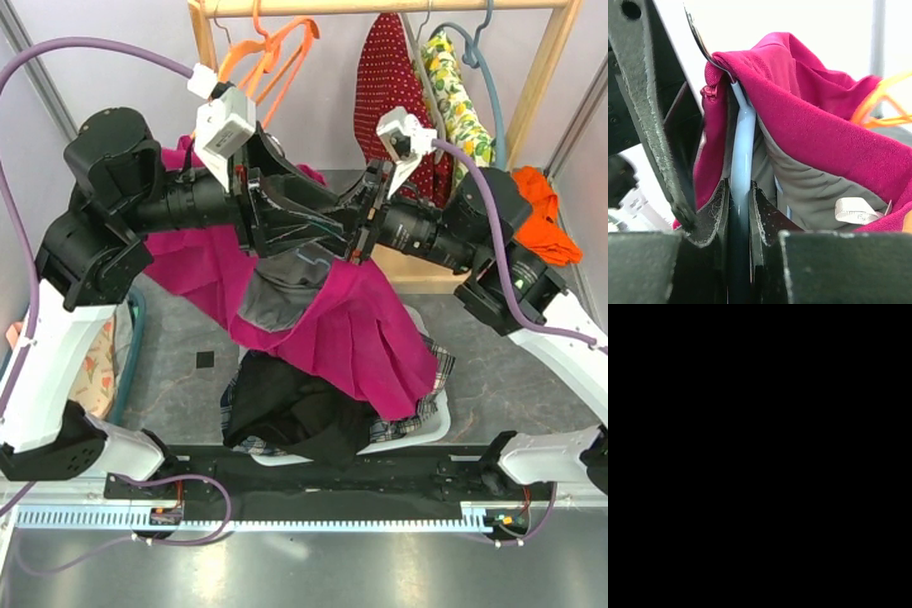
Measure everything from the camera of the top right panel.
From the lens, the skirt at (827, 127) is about 13.7 centimetres away.
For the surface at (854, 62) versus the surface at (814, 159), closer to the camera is the surface at (814, 159).
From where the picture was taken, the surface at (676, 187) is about 8.4 centimetres away.
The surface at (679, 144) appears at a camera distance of 13.0 centimetres.
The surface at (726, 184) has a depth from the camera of 13.6 centimetres.
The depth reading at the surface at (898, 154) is 14.1 centimetres.
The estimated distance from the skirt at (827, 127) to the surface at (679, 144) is 8.1 centimetres.
